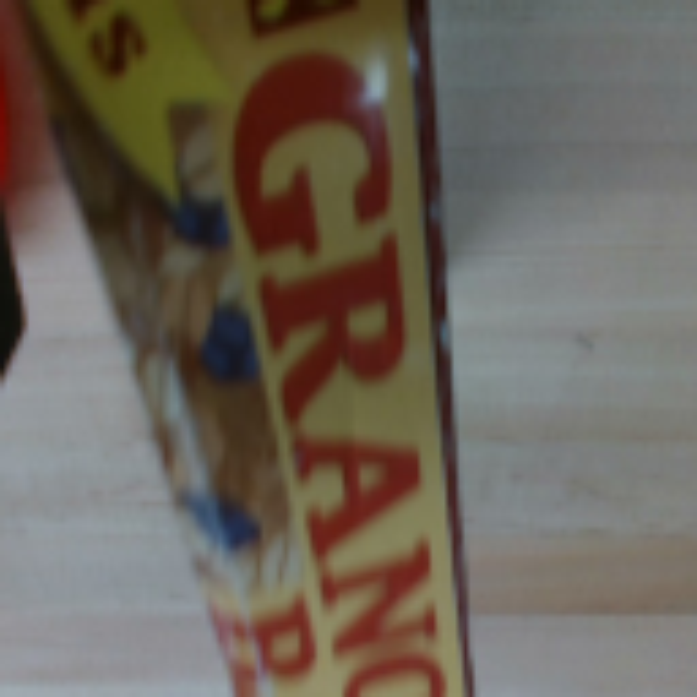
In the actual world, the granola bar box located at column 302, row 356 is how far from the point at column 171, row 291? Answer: 1.4 cm
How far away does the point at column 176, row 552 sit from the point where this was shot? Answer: 27.3 cm
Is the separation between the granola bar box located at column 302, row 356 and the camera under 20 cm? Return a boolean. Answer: true
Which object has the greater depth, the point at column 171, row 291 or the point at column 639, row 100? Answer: the point at column 639, row 100
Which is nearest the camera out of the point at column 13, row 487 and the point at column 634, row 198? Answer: the point at column 634, row 198
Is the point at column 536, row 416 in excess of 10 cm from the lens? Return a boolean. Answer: true
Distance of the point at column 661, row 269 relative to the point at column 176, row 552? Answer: 19.6 cm
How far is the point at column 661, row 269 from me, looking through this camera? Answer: 21.3 cm
